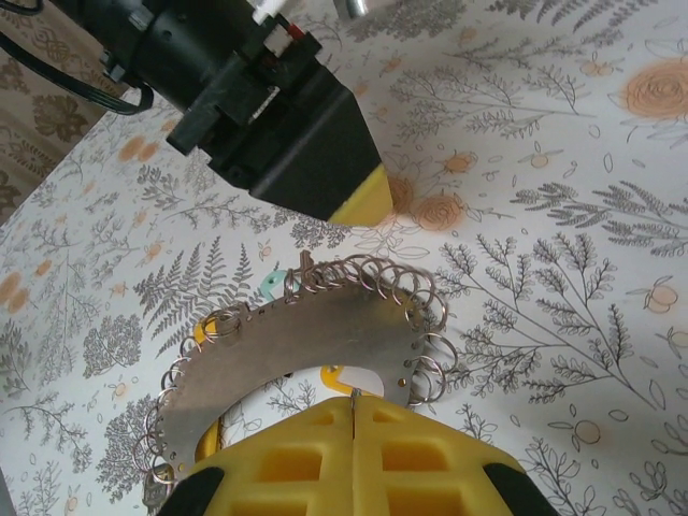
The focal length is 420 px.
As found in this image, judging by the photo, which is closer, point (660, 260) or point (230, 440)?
point (660, 260)

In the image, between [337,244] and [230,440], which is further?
[337,244]

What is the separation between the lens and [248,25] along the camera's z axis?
0.565ft

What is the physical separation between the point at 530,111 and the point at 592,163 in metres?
0.059

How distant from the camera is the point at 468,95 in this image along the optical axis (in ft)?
0.976

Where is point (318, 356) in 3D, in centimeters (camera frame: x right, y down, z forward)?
(-1.6, 5.6, 23.8)

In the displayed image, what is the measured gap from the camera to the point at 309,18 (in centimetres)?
46.3

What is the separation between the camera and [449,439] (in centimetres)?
7.1

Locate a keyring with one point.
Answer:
[290,344]

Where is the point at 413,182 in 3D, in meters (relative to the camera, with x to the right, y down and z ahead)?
(0.044, -0.050, 0.279)

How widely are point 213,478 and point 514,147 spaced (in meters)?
0.252

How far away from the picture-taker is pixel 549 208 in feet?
0.747

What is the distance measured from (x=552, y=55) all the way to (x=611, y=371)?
215 mm

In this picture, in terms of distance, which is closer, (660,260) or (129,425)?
(660,260)

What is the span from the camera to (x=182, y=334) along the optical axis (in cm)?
30.0

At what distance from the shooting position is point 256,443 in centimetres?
7.2

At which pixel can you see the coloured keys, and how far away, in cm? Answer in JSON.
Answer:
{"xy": [269, 285], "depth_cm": 28.7}

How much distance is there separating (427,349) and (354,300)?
0.178ft

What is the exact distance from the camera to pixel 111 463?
269mm
